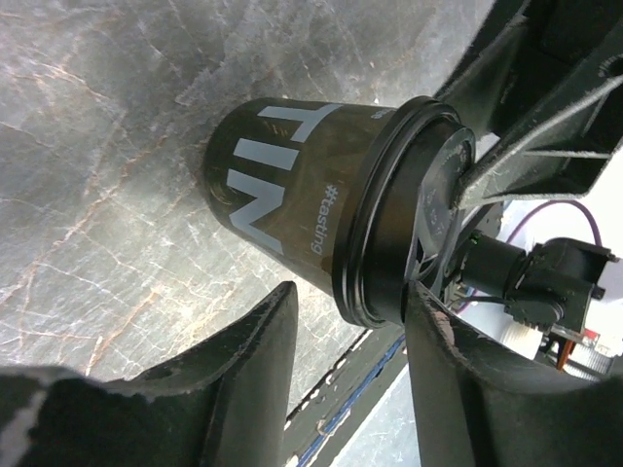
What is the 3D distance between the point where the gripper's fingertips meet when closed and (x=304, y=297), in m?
0.14

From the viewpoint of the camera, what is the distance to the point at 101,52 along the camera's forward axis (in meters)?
0.15

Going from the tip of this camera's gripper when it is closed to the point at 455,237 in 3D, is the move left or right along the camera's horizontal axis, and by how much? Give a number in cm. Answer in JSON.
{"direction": "right", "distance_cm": 4.8}

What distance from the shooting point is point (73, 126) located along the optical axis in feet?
0.51

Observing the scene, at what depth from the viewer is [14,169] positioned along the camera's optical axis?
0.484 feet

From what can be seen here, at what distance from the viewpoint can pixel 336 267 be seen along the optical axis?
0.416ft

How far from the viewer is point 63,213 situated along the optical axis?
16.3 centimetres

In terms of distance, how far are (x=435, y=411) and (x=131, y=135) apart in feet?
0.49

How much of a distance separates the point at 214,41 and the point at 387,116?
9.0 cm

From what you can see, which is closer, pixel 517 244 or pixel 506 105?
pixel 506 105

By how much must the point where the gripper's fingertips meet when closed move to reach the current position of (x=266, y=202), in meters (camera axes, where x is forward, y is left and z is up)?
(0.008, 0.030, 0.030)

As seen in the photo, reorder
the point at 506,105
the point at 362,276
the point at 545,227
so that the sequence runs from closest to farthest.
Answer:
the point at 362,276 → the point at 506,105 → the point at 545,227

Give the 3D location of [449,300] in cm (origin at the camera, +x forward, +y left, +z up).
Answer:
(48.3, -16.3, -7.9)

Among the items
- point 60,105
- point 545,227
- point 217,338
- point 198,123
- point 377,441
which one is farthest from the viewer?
point 545,227

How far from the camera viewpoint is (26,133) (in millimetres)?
146

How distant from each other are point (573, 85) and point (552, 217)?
622 millimetres

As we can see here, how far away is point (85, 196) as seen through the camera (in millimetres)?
166

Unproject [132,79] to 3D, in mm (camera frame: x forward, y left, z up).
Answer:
(164, 66, 58)

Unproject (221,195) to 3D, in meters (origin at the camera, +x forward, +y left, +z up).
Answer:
(0.185, 0.038, 0.016)

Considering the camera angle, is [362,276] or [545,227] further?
[545,227]

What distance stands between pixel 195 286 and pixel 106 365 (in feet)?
0.17

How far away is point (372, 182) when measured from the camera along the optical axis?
4.85 inches

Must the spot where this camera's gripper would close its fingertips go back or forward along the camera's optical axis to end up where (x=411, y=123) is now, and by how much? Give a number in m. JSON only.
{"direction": "back", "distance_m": 0.020}

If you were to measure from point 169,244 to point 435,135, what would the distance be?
0.13m

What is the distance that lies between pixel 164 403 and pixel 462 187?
14.4cm

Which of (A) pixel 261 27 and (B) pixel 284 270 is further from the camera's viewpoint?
(B) pixel 284 270

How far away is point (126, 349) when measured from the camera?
0.660 feet
